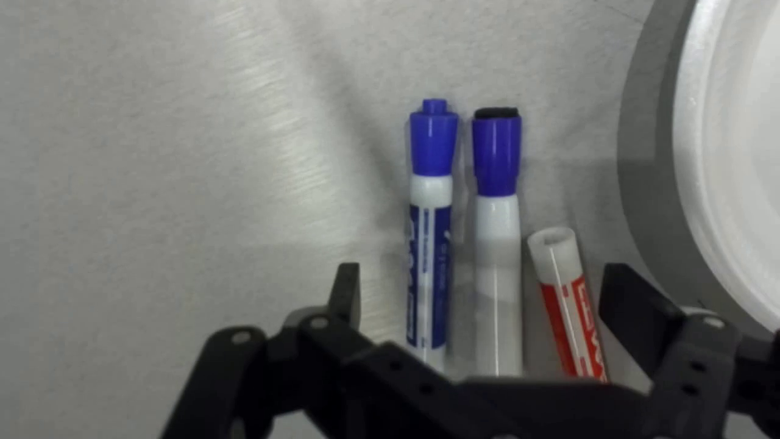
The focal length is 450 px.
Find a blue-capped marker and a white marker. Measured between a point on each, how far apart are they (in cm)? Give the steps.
Blue-capped marker: at (431, 122), depth ≈ 15.9 cm
White marker: at (496, 122), depth ≈ 16.2 cm
Difference in the image plane ≈ 2.4 cm
Depth difference = 16.2 - 15.9 = 0.3 cm
Straight-line distance = √(difference in the image plane² + depth difference²) = √(2.4² + 0.3²) = 2.4 cm
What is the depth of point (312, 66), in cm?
17.5
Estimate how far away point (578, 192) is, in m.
0.185
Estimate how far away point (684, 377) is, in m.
0.089
